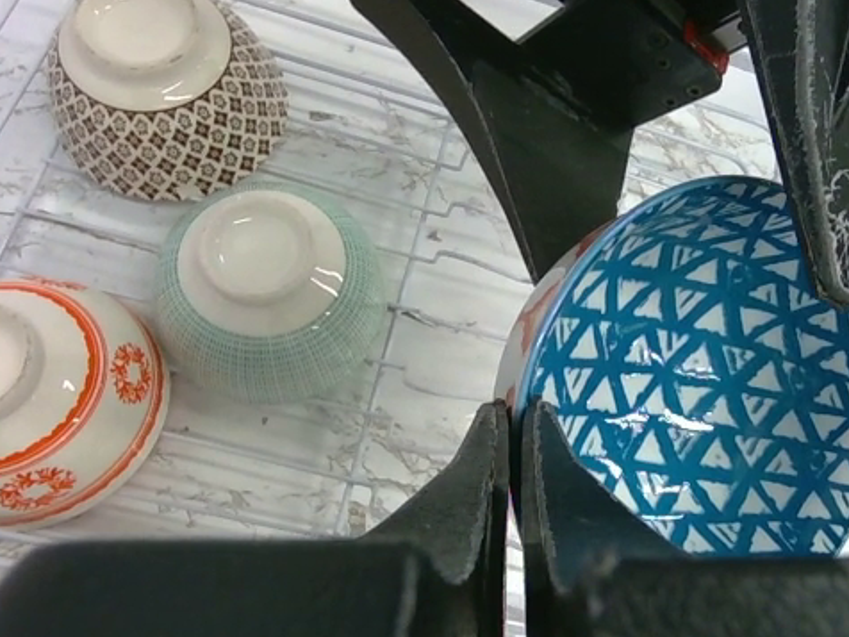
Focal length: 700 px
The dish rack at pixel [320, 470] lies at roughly 35.0 centimeters from the camera.
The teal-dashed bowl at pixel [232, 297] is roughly 9.9 centimeters across.
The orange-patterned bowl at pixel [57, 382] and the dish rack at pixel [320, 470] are 12.2 centimeters apart.
